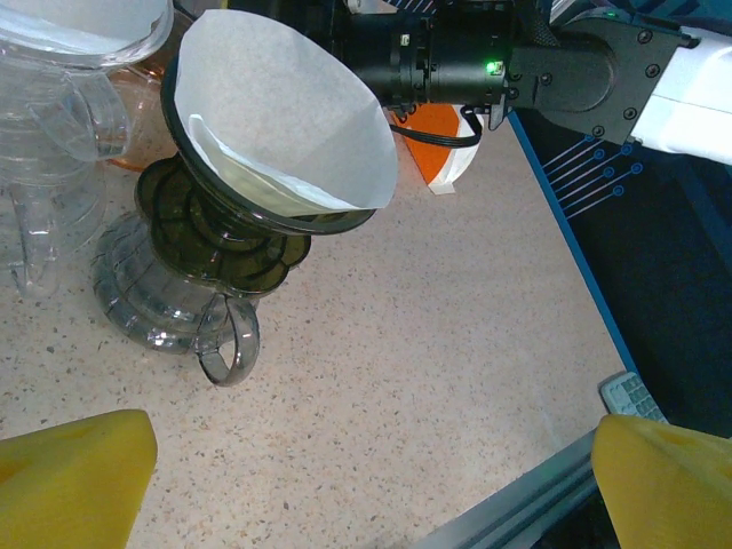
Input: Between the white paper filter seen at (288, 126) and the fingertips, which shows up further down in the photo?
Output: the fingertips
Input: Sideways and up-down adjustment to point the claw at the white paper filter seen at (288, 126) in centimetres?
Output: left by 4.4 cm and up by 3.6 cm
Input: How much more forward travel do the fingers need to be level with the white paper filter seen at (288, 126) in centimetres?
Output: 17.1 cm
